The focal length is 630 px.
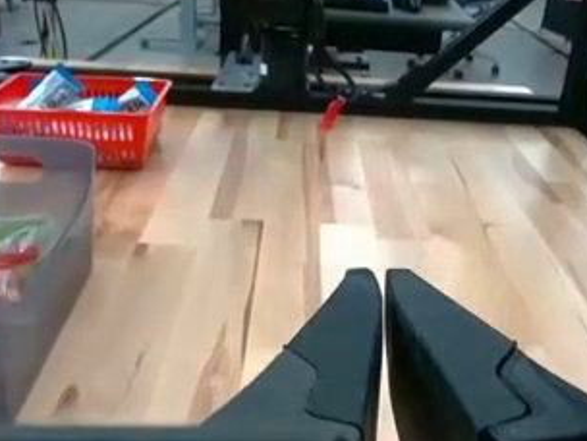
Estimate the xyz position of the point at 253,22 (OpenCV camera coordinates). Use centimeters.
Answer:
(-4.5, -22.7, 70.8)

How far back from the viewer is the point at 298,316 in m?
0.389

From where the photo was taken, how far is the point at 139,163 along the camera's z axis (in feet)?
1.864

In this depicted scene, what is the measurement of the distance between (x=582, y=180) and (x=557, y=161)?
0.151 feet

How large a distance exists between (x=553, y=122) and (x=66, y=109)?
55.1 cm

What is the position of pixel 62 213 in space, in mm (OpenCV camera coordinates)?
(-143, -5, 396)

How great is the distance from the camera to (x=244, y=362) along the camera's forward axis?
34.9 cm

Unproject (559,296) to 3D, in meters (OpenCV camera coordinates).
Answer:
(0.180, 0.051, 0.416)

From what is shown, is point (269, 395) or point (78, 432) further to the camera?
point (269, 395)

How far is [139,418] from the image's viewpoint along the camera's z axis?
0.311m

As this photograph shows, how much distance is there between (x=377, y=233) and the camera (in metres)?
0.488

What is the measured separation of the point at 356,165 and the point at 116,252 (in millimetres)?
257

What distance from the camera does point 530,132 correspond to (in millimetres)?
717

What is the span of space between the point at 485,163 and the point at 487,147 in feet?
0.157

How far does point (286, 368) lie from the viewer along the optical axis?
0.231ft

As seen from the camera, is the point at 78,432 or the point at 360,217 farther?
the point at 360,217

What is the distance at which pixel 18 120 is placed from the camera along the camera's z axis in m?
0.539

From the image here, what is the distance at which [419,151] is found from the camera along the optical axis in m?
0.648

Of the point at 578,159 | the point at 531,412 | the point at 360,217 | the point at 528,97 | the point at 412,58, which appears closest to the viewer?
the point at 531,412

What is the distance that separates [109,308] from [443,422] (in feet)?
1.126

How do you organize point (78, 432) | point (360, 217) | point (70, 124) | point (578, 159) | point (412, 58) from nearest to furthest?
point (78, 432) → point (360, 217) → point (70, 124) → point (578, 159) → point (412, 58)

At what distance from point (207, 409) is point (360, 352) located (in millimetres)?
261
